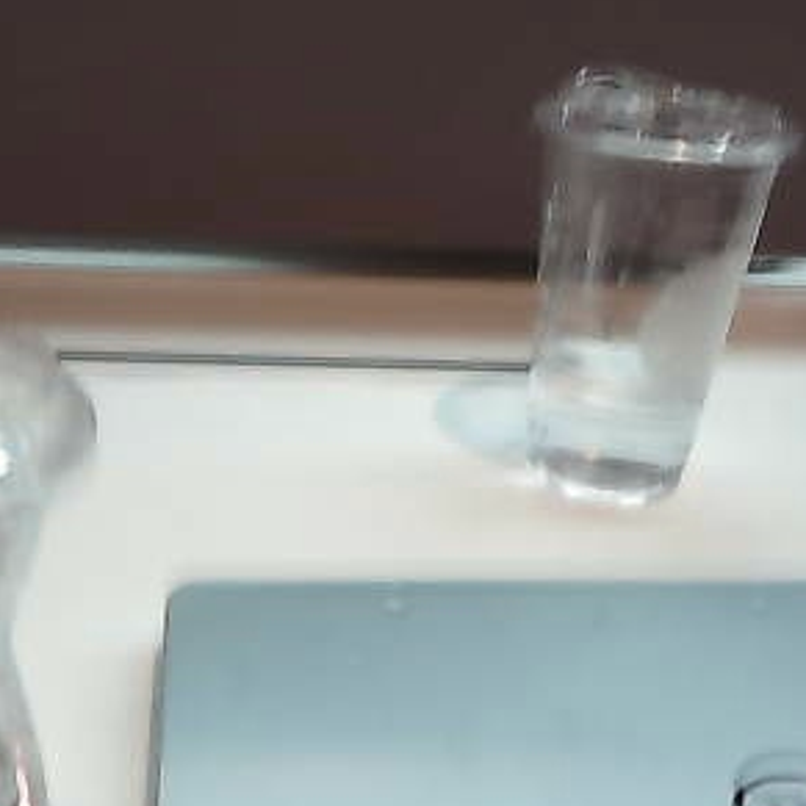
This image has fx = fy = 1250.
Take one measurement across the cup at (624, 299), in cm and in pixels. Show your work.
Real size ~ 16.4 cm
Opposite edges: (576, 498), (677, 83)
Size in the image = sqrt((677 - 576)**2 + (498 - 83)**2) = 427 px
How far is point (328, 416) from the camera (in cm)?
56.0
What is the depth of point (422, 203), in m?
0.707
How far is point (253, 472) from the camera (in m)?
0.507
